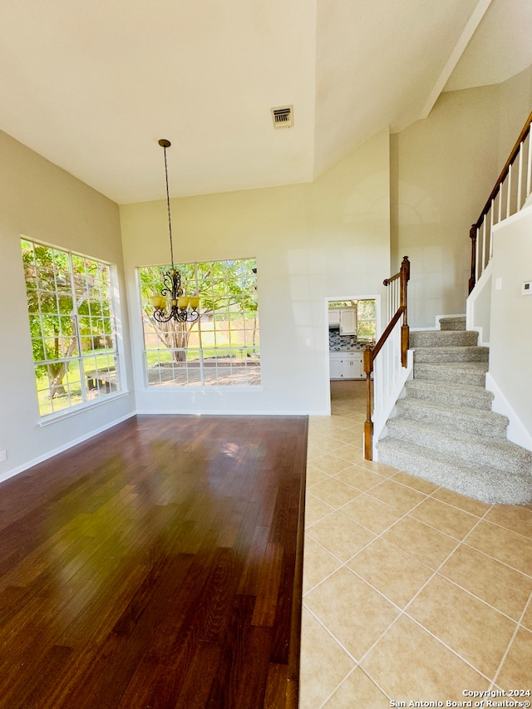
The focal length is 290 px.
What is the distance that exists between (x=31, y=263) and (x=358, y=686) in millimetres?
4807

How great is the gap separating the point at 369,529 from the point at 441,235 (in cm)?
464

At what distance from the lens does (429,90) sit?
3840 mm

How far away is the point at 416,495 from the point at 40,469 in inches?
159

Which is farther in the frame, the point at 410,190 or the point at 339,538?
the point at 410,190

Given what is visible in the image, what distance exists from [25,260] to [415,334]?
16.1 ft

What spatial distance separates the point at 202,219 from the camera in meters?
4.91

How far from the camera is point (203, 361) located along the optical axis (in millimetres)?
5250

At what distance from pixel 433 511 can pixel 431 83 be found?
16.4ft

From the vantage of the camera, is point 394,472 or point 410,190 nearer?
point 394,472

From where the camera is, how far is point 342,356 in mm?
7555

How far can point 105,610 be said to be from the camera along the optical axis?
5.25ft

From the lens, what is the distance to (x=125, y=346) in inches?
204

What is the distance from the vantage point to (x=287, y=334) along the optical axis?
4828 mm

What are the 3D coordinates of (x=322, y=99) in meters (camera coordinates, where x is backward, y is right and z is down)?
(-2.97, 0.58, -2.64)

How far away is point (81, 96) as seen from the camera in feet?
8.95

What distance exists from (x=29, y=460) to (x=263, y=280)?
13.0 feet

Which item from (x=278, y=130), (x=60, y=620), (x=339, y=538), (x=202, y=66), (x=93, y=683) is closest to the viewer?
(x=93, y=683)

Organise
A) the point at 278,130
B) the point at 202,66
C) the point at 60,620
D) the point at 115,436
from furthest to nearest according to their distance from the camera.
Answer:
the point at 115,436
the point at 278,130
the point at 202,66
the point at 60,620

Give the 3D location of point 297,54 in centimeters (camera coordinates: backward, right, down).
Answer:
(-245, 27, -255)

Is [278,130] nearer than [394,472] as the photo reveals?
No

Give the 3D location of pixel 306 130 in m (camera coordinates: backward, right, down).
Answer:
(-3.42, 0.48, -2.66)

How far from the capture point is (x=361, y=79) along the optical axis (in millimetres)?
2949
